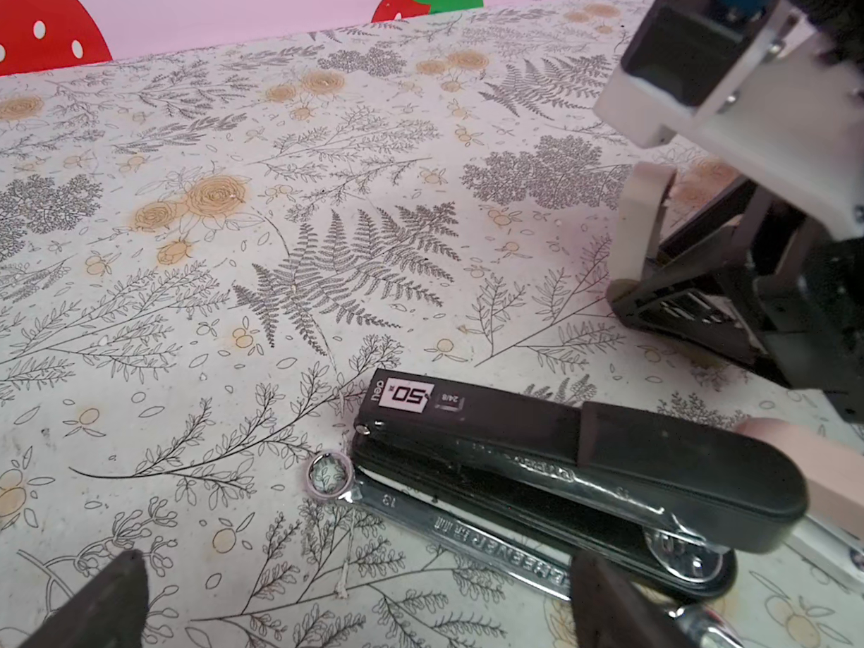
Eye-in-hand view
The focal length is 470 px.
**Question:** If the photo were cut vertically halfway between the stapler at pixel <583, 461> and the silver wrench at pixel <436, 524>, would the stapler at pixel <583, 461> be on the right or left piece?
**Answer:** right

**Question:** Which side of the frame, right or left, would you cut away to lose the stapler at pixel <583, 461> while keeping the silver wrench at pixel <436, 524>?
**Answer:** right

